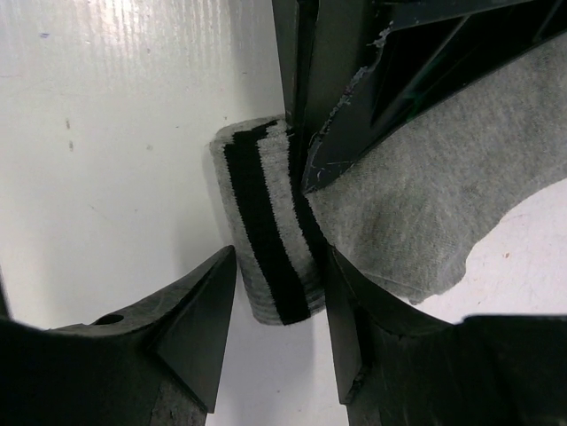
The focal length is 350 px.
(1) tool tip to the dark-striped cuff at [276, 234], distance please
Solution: about 1.5 centimeters
